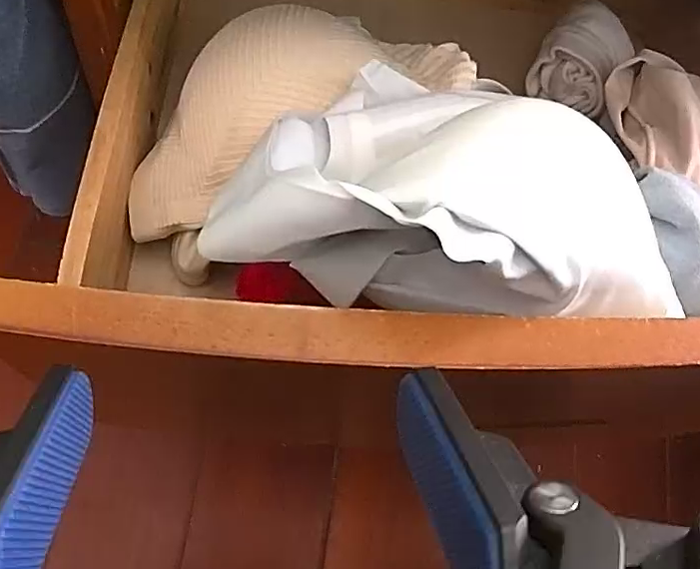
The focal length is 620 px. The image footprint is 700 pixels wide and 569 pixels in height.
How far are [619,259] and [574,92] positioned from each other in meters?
0.195

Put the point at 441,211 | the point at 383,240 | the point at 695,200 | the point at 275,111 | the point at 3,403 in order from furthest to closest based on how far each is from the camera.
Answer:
the point at 3,403
the point at 275,111
the point at 695,200
the point at 383,240
the point at 441,211

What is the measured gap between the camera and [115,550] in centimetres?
45.0

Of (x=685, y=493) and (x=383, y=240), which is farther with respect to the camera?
(x=685, y=493)

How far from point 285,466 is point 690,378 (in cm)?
38.4

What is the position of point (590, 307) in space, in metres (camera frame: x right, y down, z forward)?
(0.069, 0.008, 0.167)

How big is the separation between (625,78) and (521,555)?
26.9cm

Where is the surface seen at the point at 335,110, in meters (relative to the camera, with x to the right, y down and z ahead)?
(-0.005, -0.067, 0.231)

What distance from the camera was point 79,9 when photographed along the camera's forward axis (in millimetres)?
267

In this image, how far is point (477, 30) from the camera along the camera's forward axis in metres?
0.383

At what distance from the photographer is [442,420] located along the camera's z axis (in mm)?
99

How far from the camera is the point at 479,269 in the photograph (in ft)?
0.509

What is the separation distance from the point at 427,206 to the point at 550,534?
0.084m

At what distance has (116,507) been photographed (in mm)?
465

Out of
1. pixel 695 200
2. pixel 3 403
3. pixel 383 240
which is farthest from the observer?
pixel 3 403

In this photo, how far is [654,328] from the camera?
0.540ft

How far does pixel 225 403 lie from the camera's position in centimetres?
19.2

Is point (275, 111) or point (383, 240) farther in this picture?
point (275, 111)

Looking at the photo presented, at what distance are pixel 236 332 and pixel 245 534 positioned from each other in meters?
0.380

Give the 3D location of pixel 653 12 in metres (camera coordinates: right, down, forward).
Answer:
(0.236, -0.190, 0.386)

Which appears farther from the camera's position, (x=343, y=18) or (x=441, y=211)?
(x=343, y=18)

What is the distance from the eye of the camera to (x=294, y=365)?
15.5 cm

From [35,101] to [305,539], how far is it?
38.9 cm
